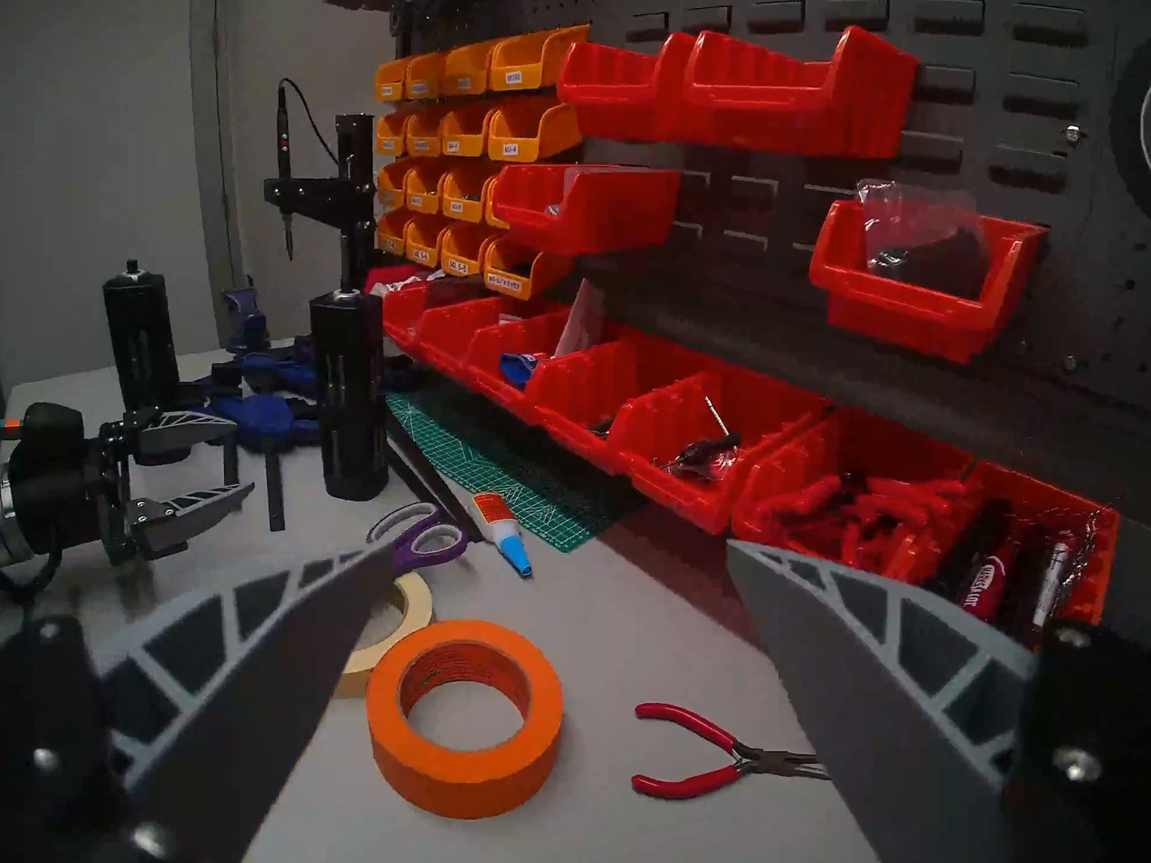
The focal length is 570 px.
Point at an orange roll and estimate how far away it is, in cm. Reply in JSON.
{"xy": [465, 753], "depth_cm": 28.8}
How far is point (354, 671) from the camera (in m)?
0.344
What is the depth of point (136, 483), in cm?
54.5
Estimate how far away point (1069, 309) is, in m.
0.345
